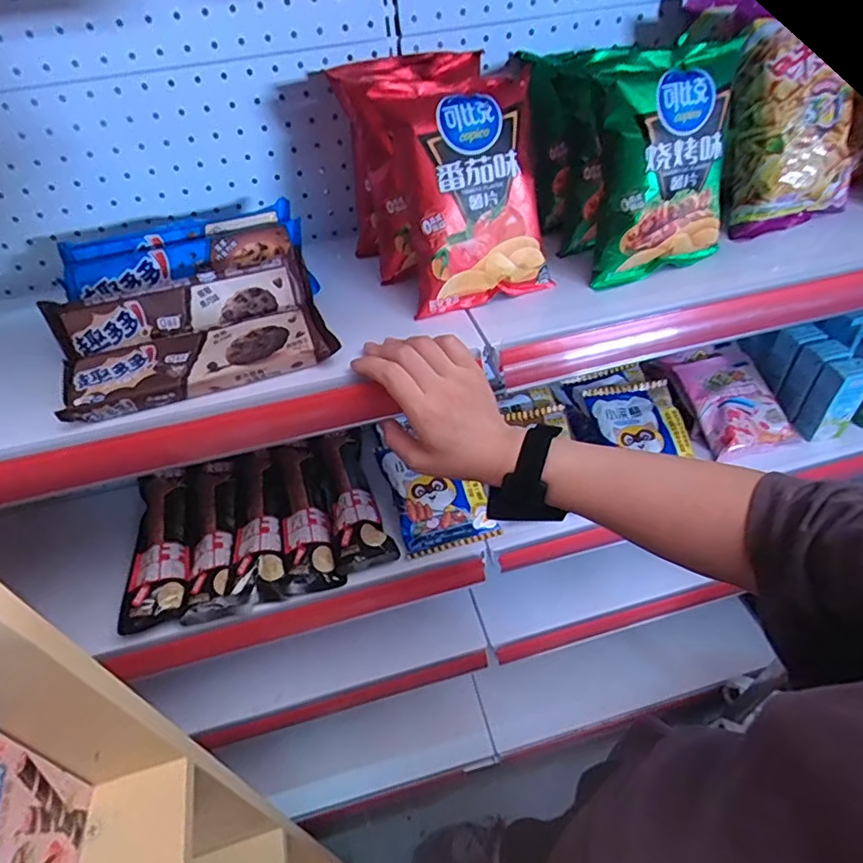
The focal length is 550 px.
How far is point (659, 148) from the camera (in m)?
0.452
